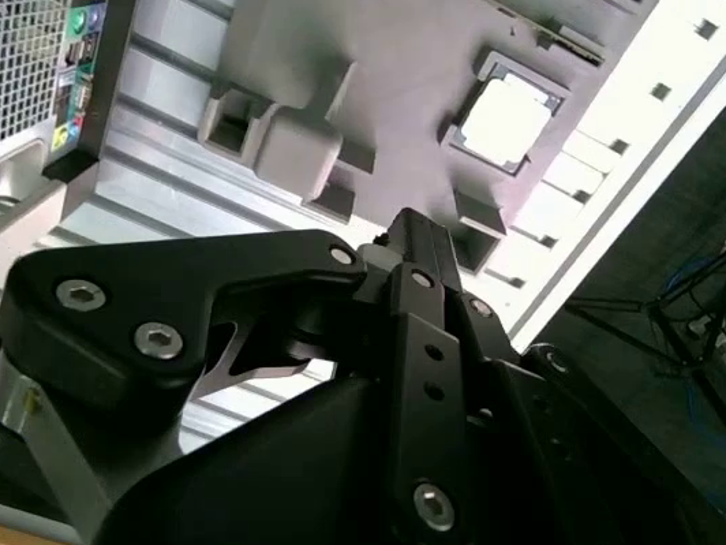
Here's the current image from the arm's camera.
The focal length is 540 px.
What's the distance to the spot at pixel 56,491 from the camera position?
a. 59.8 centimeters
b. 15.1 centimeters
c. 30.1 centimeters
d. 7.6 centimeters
d.
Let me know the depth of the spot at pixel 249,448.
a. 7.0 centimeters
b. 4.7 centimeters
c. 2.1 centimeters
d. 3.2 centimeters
a.
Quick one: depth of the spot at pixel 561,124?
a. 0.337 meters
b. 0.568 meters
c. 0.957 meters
a.
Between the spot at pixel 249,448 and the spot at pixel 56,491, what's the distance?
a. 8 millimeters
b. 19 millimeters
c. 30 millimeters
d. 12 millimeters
c.
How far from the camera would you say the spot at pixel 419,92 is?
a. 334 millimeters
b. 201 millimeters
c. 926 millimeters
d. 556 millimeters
a.
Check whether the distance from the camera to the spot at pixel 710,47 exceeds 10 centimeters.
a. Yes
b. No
a.
